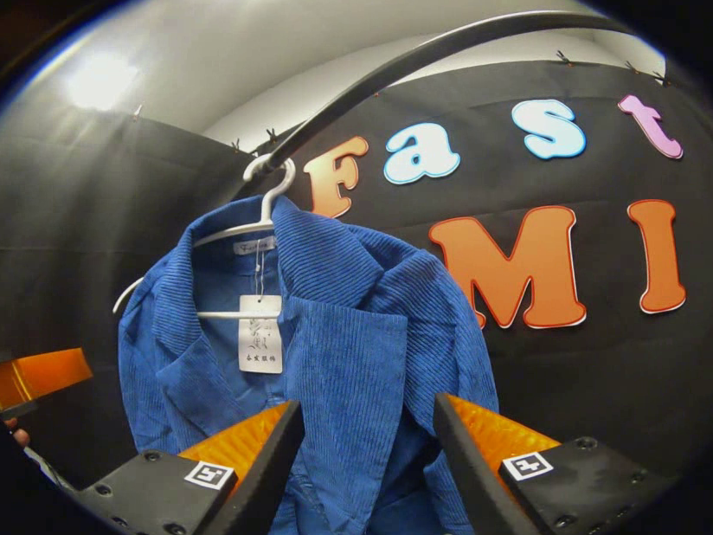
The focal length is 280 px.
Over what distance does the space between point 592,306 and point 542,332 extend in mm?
144

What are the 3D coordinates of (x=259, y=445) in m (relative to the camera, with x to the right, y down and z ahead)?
(-0.041, 0.082, 0.086)

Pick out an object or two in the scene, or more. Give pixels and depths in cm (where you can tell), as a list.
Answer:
- tag (261, 334): 27.6 cm
- jacket (323, 370): 20.6 cm
- hanger (267, 205)
- curving rail (409, 59)

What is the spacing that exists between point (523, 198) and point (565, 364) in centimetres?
47.0

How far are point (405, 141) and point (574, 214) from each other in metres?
0.56

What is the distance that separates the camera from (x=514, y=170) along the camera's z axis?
58.8cm

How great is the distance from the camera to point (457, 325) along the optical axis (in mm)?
218

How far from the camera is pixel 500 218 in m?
0.60

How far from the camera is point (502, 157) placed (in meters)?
0.61

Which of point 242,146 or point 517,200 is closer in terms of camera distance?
point 517,200

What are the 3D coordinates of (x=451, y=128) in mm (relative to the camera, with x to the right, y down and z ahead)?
(284, -484, 705)

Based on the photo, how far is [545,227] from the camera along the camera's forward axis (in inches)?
21.07

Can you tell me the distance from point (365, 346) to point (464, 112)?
33.28 inches

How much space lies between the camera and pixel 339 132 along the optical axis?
0.97 meters

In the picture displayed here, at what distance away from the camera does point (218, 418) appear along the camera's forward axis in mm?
213

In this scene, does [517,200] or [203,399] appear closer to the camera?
[203,399]

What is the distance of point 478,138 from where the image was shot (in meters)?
0.65

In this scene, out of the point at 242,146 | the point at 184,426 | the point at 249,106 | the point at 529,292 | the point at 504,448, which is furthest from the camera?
the point at 249,106
